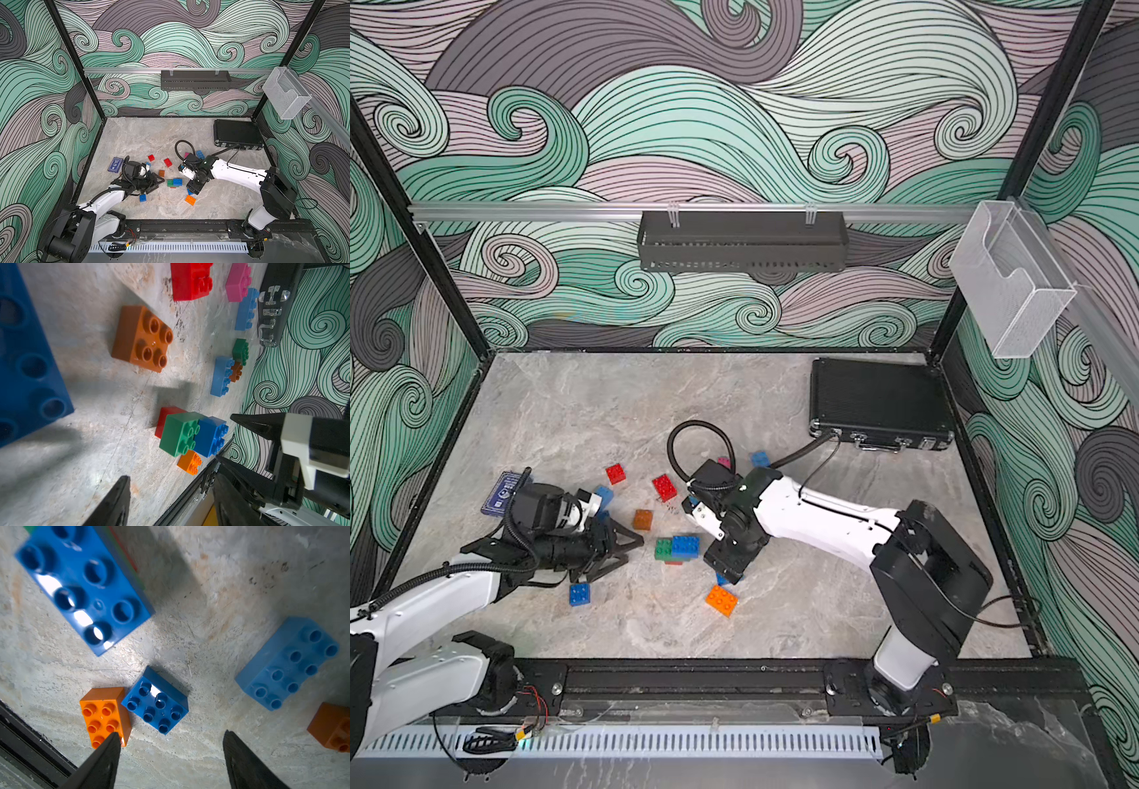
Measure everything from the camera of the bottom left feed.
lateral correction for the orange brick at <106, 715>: left
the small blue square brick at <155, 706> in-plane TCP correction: 1.0 centimetres to the left, 0.2 centimetres up
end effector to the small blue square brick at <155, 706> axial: 2.7 centimetres
